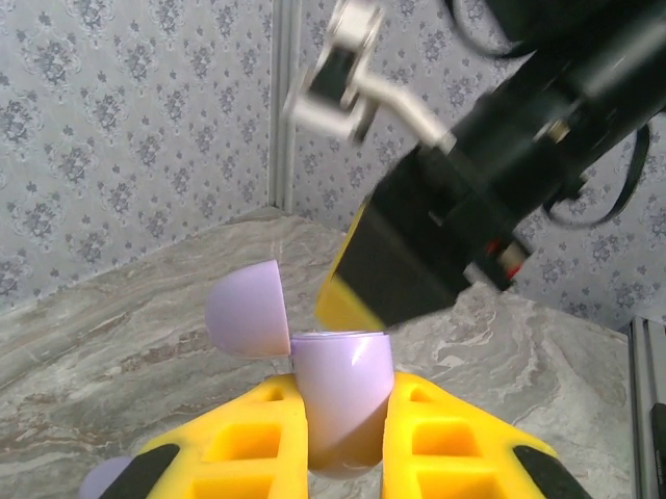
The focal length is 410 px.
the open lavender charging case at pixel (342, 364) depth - 0.076 metres.
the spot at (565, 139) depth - 0.170 metres.
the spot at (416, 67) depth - 0.709 metres.
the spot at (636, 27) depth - 0.160 metres.
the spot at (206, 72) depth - 0.698 metres.
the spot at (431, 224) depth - 0.181 metres.
